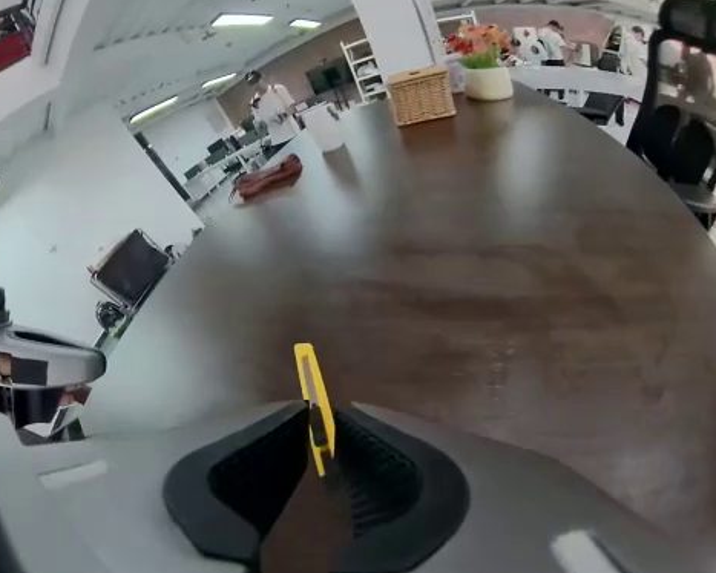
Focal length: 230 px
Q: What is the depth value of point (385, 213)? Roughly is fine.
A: Approx. 25 centimetres.
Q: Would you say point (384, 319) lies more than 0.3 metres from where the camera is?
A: Nope.
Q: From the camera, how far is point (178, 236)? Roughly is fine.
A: Approx. 292 centimetres.
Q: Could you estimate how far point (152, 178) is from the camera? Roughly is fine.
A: Approx. 242 centimetres.
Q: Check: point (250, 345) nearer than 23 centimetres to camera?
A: Yep.
